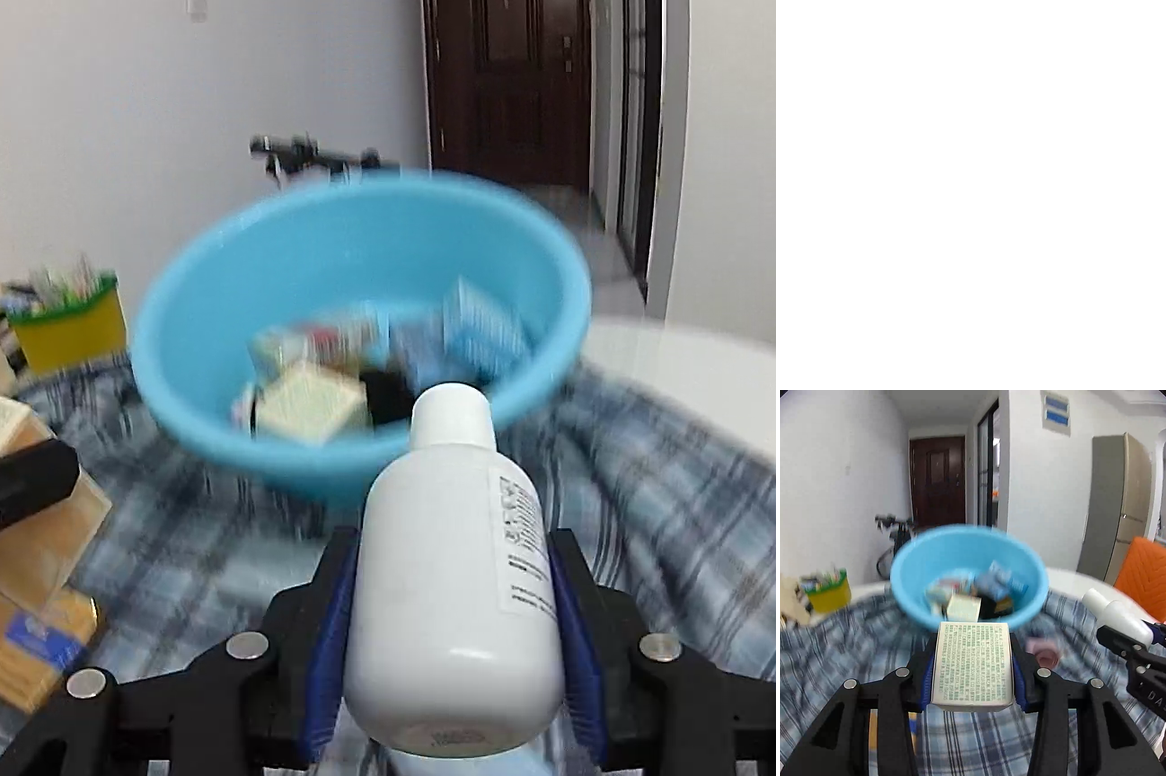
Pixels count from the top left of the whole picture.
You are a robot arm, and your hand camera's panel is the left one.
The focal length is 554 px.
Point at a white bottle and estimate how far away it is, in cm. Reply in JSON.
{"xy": [454, 589], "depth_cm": 8.8}
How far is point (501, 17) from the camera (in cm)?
325.0
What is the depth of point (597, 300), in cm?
234.3
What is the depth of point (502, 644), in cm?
8.1
